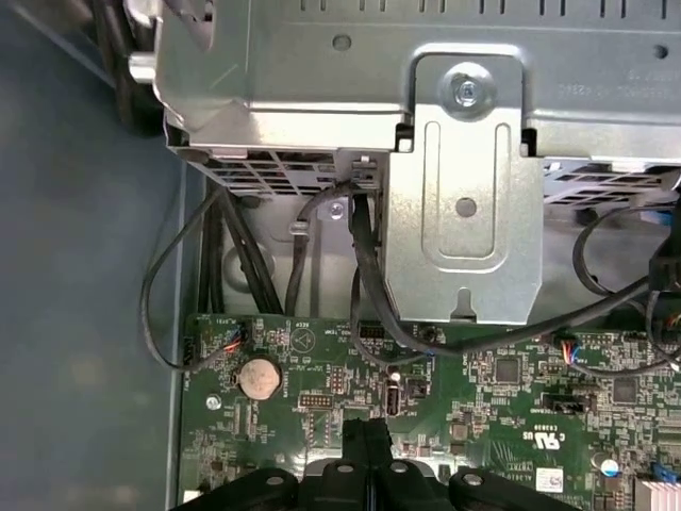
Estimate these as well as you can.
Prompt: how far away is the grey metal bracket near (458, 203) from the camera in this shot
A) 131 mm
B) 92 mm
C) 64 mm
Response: A

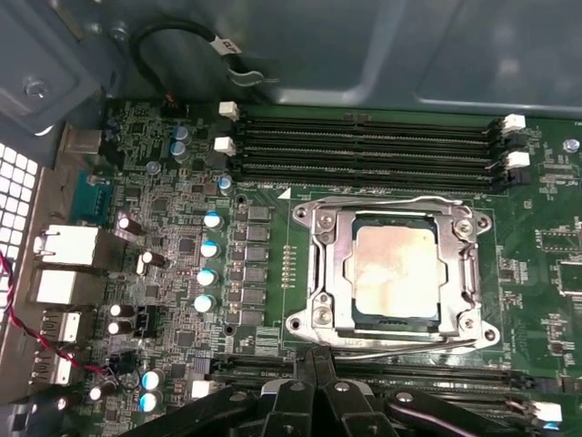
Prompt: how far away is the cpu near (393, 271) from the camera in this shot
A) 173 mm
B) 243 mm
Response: A

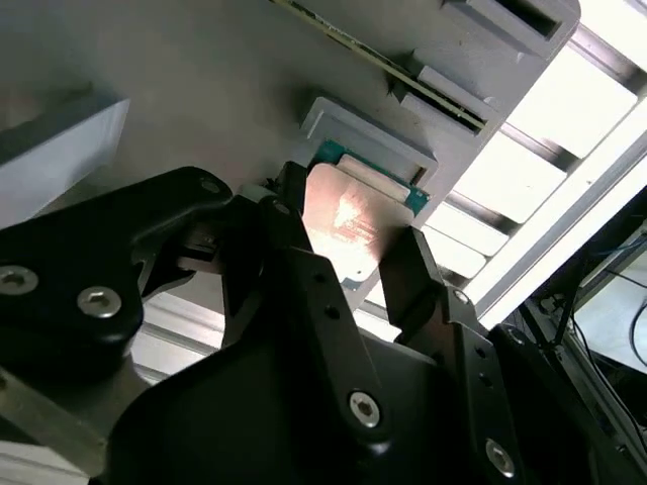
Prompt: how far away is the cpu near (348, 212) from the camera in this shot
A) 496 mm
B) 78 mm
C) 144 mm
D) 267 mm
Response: C

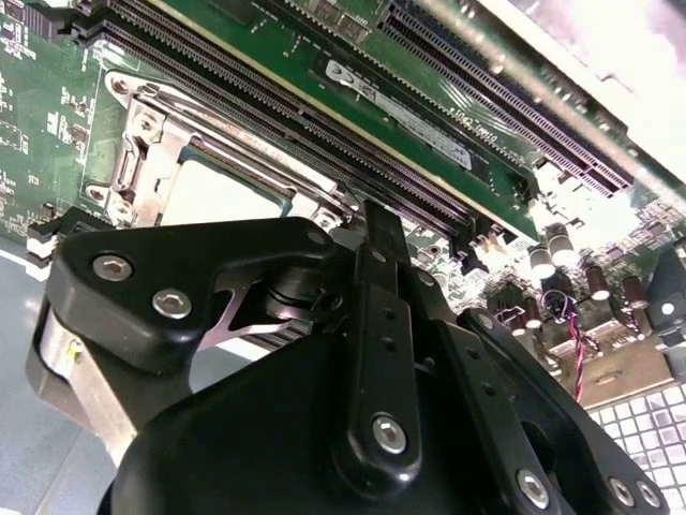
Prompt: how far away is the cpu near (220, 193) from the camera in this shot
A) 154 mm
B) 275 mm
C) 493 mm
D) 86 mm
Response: A

